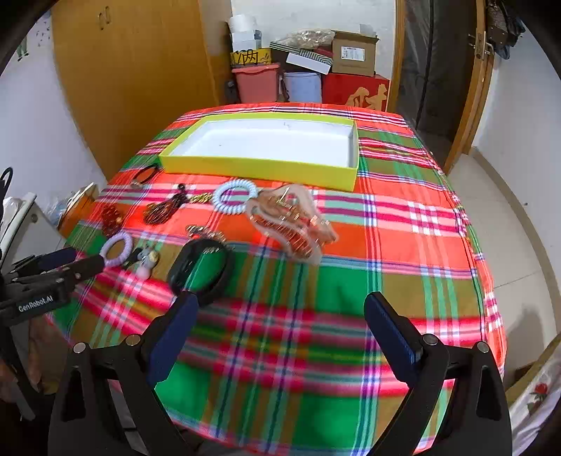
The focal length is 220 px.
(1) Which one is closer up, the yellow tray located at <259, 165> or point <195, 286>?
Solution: point <195, 286>
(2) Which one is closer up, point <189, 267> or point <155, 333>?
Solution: point <155, 333>
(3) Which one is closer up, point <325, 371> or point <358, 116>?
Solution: point <325, 371>
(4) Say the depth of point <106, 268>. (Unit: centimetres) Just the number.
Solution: 19.6
